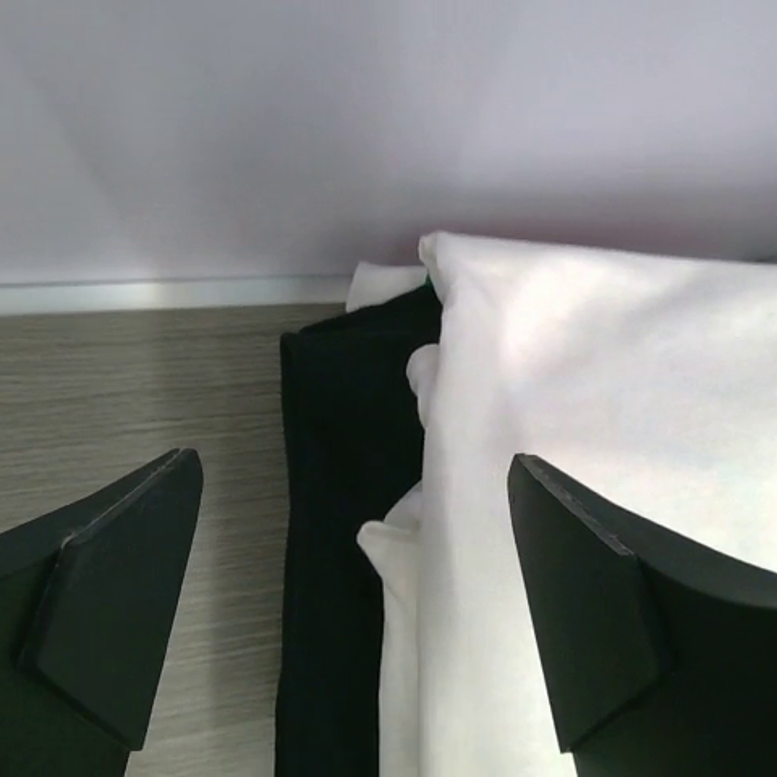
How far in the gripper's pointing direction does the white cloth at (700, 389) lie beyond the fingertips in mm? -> 62
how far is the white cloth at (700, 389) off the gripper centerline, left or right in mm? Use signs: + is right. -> +123
